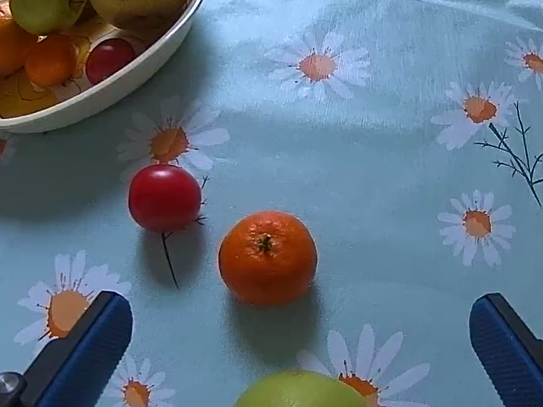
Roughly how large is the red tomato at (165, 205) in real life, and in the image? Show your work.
Actual span ≈ 3.0 cm
Opposite edges: (165, 164), (165, 232)
Span in pixels = 232 − 164 = 68 px
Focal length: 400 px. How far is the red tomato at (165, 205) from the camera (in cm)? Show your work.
Depth = focal length × actual span ÷ span in pixels = 400 × 3.0 ÷ 68 = 17.6 cm
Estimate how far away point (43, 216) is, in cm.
18.6
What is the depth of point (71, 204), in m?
0.189
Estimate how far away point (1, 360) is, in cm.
14.7
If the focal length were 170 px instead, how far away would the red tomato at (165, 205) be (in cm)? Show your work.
Depth = focal length × actual span ÷ span in pixels = 170 × 3.0 ÷ 68 = 7.5 cm
